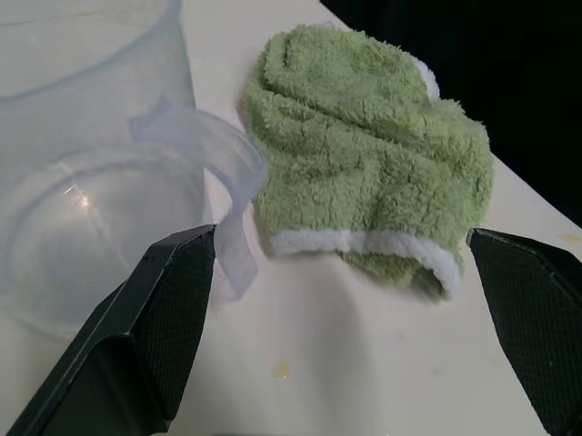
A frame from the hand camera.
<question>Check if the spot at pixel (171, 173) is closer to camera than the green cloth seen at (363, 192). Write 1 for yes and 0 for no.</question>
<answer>0</answer>
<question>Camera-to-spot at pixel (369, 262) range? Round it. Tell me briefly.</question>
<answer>Approximately 0.17 metres.</answer>
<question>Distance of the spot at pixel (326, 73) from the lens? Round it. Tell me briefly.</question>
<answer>Roughly 0.21 metres from the viewpoint.</answer>
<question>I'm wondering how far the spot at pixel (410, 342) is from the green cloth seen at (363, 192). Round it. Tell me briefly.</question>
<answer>The distance is about 0.07 metres.</answer>
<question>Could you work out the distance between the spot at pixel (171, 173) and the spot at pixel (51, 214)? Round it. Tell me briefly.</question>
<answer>The distance is about 0.06 metres.</answer>
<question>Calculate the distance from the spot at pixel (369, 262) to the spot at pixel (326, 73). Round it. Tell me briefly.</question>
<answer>0.12 metres or so.</answer>
